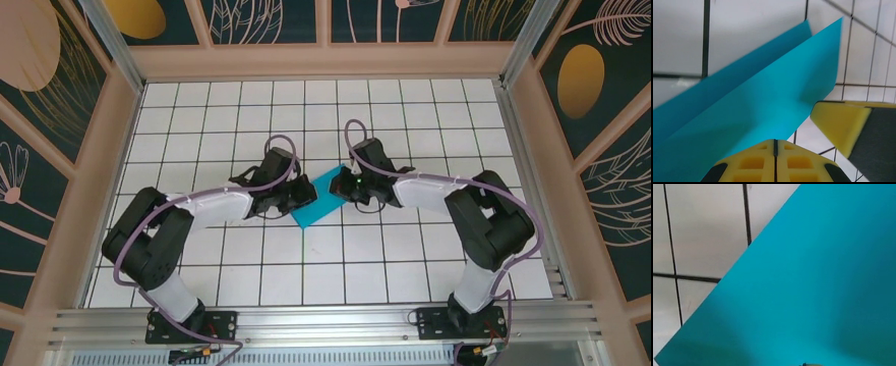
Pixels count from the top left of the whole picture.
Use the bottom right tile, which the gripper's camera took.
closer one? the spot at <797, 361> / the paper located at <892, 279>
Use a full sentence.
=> Of the paper located at <892, 279> and the spot at <797, 361>, the one nearer the lens is the paper located at <892, 279>.
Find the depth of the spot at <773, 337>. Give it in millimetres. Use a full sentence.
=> From where the picture was taken, the spot at <773, 337> is about 152 millimetres away.
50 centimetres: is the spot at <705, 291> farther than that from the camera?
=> no
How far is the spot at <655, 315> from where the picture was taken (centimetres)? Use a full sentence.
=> The camera is separated from the spot at <655, 315> by 28.8 centimetres.
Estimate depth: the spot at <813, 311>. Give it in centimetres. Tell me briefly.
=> The spot at <813, 311> sits 13.8 centimetres from the camera.
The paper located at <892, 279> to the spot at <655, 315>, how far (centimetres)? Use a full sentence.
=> The 3D distance between the paper located at <892, 279> and the spot at <655, 315> comes to 24.3 centimetres.
